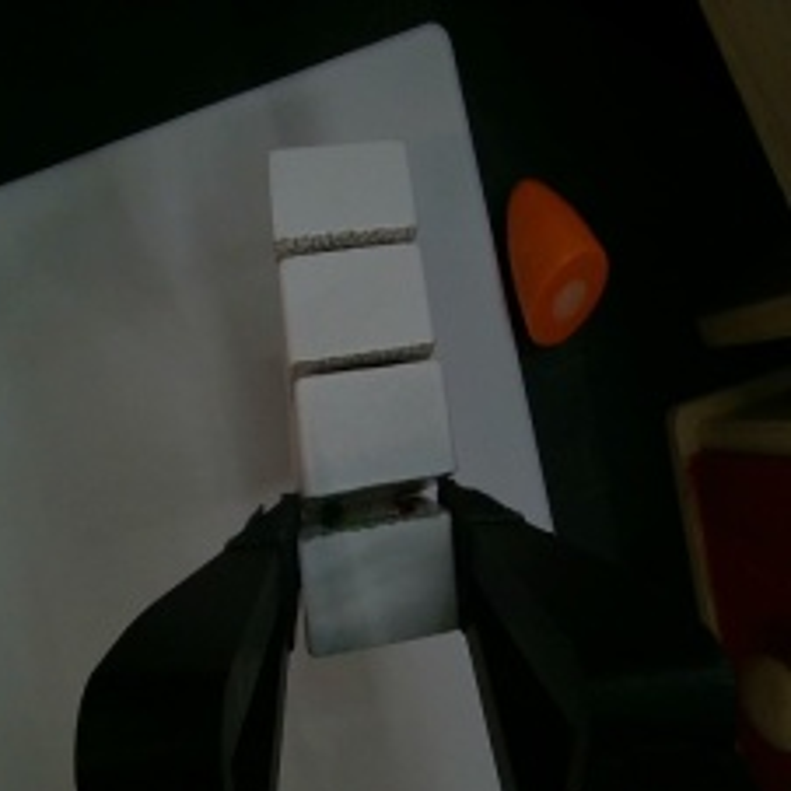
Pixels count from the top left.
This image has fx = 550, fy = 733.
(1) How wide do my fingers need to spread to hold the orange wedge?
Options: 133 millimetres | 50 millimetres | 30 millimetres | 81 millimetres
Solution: 30 millimetres
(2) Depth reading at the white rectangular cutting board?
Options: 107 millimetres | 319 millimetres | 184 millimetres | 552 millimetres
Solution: 184 millimetres
